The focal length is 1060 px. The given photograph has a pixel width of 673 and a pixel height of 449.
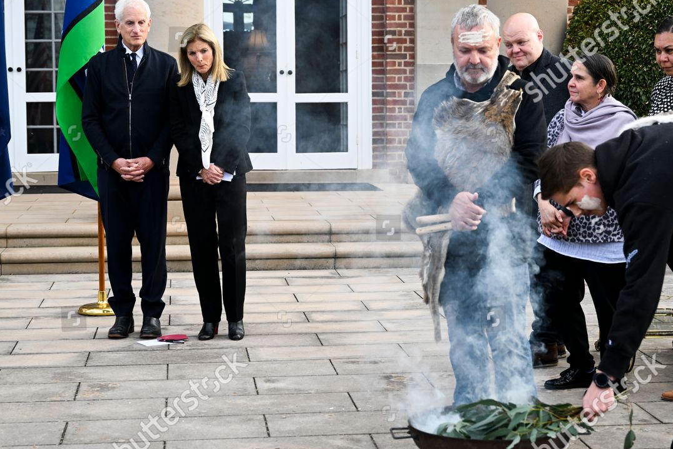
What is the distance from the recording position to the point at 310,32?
1375 cm

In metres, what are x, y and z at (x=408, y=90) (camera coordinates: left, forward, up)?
(-0.92, 13.53, 1.71)

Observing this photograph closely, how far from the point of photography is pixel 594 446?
4.65 metres

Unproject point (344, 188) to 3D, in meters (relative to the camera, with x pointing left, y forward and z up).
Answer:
(-0.10, 13.14, 0.44)

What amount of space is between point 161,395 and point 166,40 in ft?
15.8

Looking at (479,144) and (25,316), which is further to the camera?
(25,316)

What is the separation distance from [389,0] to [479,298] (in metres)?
9.34

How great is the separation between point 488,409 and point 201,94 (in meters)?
3.47

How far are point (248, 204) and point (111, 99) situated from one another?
174 inches

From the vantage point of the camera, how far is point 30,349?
6548 millimetres

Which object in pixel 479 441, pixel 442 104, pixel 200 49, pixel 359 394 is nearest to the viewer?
pixel 479 441

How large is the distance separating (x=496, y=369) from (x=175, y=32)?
5.90 meters

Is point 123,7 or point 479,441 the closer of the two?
point 479,441

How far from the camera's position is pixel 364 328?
23.2ft

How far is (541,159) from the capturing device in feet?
11.9

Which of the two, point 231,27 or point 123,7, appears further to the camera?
point 231,27

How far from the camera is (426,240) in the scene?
462 centimetres

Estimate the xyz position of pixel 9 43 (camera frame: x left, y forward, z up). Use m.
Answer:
(4.06, 13.40, 2.25)

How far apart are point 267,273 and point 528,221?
171 inches

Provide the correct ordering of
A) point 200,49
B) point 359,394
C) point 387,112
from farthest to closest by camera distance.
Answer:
point 387,112, point 200,49, point 359,394

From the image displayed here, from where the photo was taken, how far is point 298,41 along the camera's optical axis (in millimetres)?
13729

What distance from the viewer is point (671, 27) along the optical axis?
536cm

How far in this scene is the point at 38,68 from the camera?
13505 millimetres
